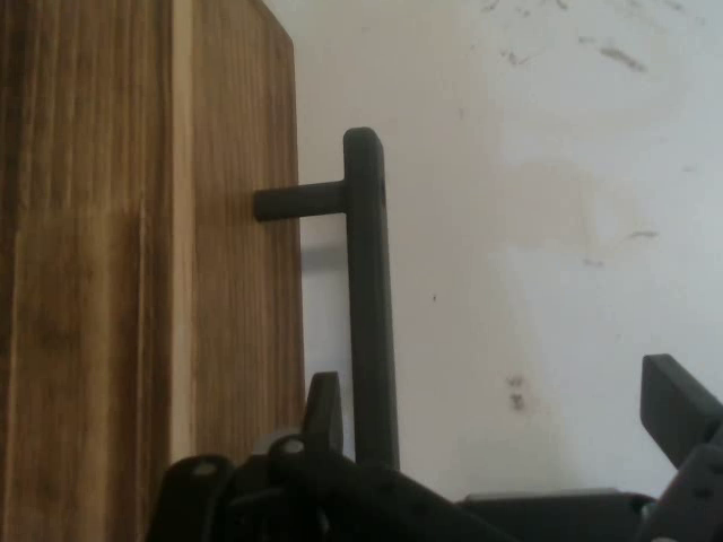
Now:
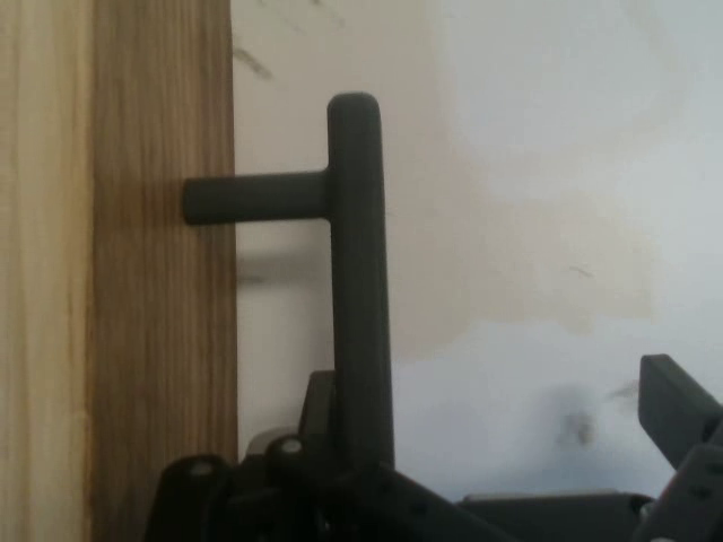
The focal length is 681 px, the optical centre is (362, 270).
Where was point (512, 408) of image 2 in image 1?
out of view
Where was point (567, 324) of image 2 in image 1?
out of view
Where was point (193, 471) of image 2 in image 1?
on the gripper
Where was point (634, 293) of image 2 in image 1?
out of view
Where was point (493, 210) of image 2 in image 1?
out of view
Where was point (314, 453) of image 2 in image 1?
on the gripper
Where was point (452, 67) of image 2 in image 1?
out of view
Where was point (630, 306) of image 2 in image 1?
out of view
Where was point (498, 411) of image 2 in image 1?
out of view
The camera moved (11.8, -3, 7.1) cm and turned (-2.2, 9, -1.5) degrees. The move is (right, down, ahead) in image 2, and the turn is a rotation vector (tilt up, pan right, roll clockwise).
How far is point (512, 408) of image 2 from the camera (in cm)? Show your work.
Same point in image 1: out of view, so can't triangulate
Estimated depth ~ 24.1 cm
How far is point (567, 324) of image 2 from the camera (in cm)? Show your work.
Same point in image 1: out of view, so can't triangulate
Estimated depth ~ 24.2 cm
